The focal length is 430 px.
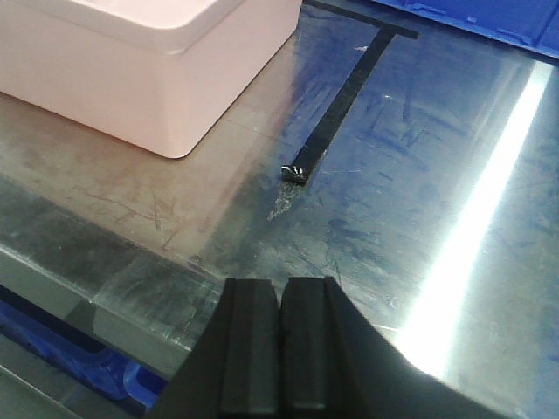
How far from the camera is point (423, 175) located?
1.020ft

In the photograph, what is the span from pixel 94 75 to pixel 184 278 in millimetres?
143

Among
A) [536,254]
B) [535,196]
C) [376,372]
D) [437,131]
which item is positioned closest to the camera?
[376,372]

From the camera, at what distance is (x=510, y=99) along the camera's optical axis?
0.391m

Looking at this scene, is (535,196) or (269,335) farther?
(535,196)

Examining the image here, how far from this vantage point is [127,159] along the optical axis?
0.289 meters

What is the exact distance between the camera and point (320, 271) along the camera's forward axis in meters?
0.246

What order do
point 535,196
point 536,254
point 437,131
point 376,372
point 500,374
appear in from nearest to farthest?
point 376,372 → point 500,374 → point 536,254 → point 535,196 → point 437,131

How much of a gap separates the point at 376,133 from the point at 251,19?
127mm

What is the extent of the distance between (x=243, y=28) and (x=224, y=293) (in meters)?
0.245

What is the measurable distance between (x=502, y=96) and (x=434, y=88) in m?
0.063

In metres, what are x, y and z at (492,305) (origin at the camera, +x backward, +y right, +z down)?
(-0.244, 0.120, 0.063)

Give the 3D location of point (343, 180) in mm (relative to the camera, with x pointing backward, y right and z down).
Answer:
(-298, 45, -10)

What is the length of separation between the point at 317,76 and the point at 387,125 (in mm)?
80

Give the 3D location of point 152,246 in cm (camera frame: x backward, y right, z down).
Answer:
(-24.5, -7.1, 3.0)

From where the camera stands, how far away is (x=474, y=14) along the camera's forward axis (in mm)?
454

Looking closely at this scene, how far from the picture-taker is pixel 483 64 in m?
0.428

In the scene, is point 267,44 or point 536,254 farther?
point 267,44

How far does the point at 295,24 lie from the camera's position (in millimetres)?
419

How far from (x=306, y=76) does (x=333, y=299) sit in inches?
12.17

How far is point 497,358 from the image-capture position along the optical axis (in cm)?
22.2

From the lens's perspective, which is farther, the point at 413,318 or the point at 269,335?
the point at 413,318

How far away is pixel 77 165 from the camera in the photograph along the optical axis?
28.2cm
